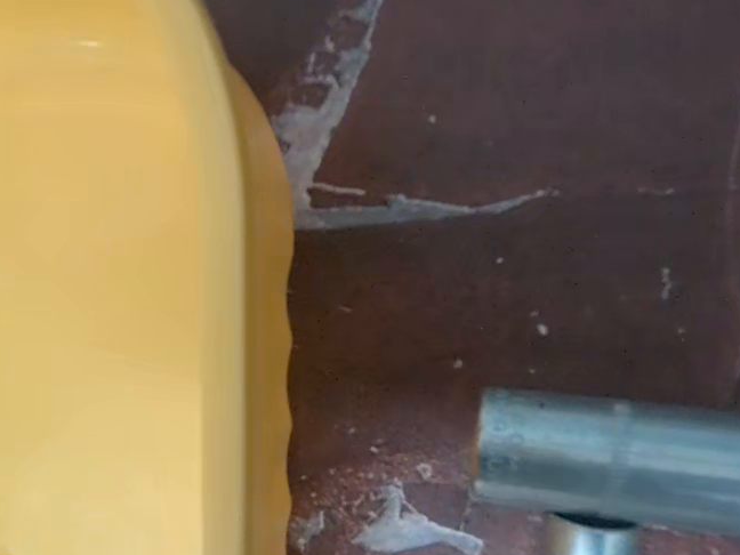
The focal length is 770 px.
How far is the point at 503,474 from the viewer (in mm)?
135

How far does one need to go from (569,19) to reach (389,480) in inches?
3.44

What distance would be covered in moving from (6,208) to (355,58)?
0.082 metres

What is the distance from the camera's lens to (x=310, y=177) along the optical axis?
0.522ft

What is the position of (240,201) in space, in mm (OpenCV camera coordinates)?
(-16, -8, 92)

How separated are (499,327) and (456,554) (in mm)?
45

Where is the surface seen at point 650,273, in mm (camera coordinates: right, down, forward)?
(50, 1, 149)

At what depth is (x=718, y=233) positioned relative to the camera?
147 mm

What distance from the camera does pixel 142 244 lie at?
0.162m

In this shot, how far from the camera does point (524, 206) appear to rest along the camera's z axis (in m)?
0.153

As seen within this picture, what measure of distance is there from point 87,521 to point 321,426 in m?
0.060

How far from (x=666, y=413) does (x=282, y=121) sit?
8.8cm

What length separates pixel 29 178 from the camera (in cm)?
16.7

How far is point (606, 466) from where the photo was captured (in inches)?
5.22

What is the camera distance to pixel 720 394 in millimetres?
147

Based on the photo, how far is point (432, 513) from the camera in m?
0.157

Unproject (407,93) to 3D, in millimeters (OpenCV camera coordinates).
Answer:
(6, -32, 156)

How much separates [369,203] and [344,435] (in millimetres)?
44
